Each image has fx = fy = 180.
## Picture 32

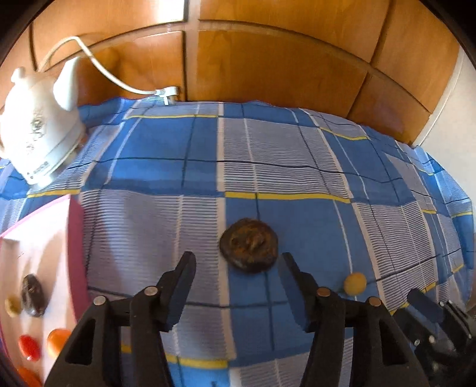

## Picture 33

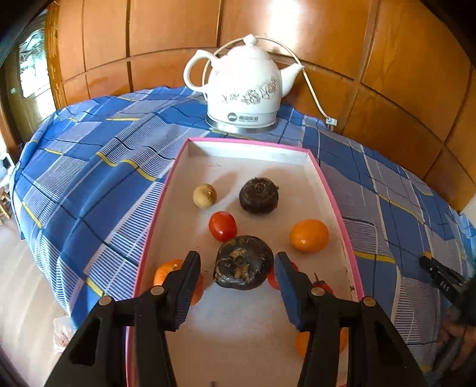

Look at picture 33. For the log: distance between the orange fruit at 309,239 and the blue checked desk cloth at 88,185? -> 29.9 centimeters.
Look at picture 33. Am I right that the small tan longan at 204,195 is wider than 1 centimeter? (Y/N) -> Y.
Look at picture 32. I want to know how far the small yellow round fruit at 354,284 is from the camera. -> 13.4 centimeters.
